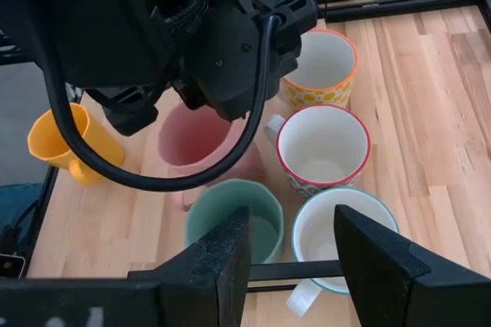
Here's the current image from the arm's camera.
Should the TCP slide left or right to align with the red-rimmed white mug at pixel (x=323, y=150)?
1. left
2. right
2.

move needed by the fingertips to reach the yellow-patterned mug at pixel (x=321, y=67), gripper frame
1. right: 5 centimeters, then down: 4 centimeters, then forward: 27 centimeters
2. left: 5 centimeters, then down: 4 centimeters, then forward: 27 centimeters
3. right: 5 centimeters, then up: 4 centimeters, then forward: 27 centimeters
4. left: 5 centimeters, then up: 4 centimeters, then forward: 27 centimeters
3.

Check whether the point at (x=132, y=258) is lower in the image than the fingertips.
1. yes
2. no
1.

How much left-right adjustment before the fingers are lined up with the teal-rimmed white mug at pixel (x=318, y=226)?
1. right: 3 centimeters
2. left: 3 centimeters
1.

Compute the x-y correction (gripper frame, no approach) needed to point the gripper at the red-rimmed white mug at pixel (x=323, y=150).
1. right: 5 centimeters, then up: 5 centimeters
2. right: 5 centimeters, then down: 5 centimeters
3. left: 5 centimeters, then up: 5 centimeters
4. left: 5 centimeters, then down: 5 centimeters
2.

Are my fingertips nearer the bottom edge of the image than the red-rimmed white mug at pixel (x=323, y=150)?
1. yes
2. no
1.

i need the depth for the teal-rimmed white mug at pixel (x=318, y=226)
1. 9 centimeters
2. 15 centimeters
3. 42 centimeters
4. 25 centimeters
4.

